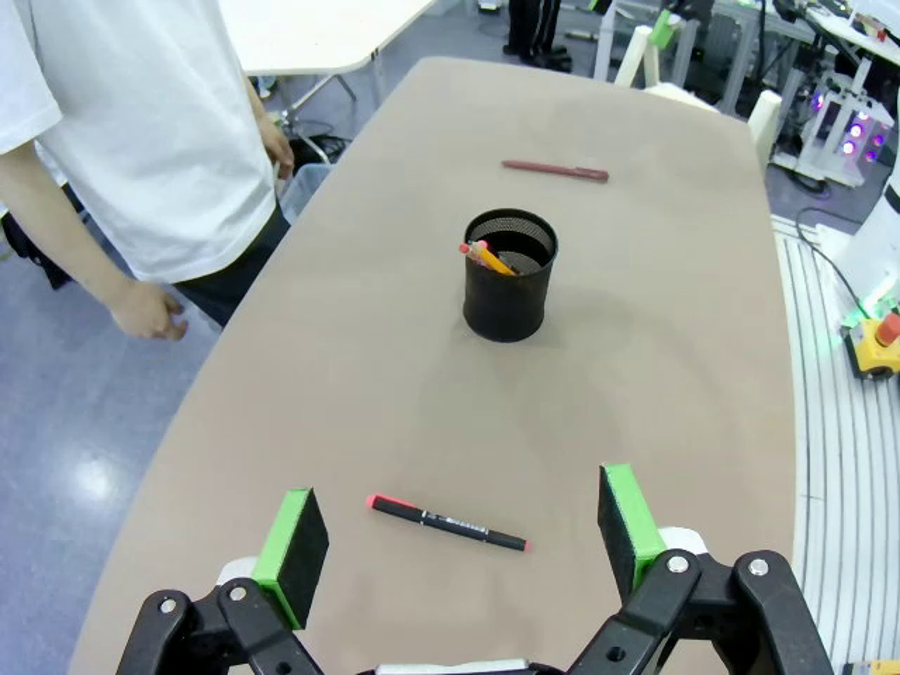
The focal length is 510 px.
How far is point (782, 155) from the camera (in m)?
2.124
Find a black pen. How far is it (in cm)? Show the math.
Pixel: (447, 522)
Opposite edges: (368, 499), (527, 549)
Span in the image = √((527 - 368)² + (549 - 499)²) = 167 px
Physical span ≈ 13.5 cm
Depth = focal length × physical span / span in the image = 510 × 13.5 / 167 = 41.2 cm
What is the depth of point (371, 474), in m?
0.427
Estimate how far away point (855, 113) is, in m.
1.844
